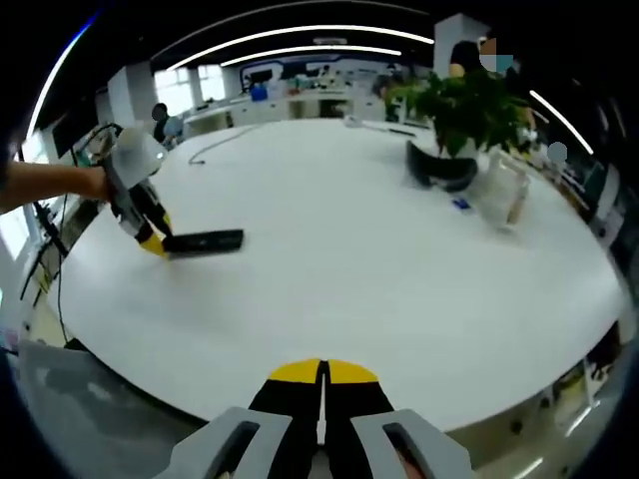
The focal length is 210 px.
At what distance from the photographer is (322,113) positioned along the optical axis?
2.874 m

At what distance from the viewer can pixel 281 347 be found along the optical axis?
19.9cm

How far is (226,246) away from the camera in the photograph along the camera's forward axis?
0.291 m

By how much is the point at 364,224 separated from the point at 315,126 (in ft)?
2.320

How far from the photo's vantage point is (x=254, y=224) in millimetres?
335

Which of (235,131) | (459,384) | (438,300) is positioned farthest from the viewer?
(235,131)

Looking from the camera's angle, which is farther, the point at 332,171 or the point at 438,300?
the point at 332,171

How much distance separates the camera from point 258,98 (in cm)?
240.4

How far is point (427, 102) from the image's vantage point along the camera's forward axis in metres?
0.355

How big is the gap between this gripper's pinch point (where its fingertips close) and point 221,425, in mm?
93

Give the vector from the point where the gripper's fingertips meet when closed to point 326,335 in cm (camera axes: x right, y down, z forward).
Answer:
(-0.6, 2.7, 8.1)

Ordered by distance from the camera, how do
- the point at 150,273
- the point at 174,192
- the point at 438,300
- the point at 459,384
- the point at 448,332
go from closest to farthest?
1. the point at 459,384
2. the point at 448,332
3. the point at 438,300
4. the point at 150,273
5. the point at 174,192

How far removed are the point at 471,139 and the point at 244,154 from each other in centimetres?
63.8

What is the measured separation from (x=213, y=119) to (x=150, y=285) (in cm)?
369.6

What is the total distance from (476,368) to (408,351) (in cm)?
9.1

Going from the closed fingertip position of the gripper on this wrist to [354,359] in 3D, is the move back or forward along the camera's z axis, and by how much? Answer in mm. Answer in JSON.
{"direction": "forward", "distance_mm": 62}

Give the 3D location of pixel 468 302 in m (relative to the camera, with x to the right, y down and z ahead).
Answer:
(0.191, 0.060, 0.222)

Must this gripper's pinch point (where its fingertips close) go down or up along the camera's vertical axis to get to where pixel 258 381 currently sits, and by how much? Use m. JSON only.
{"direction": "down", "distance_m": 0.066}

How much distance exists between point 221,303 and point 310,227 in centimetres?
17.4

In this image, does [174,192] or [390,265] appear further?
[174,192]

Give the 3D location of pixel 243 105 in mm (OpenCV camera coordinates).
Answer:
(-1018, -1960, 2072)

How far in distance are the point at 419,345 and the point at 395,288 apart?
0.252ft

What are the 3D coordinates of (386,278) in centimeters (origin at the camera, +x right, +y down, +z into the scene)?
(8.1, 2.8, 25.5)

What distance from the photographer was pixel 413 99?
1.252 ft

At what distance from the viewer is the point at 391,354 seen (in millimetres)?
190

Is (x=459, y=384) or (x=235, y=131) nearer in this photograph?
(x=459, y=384)

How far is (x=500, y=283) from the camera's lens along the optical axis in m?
0.236
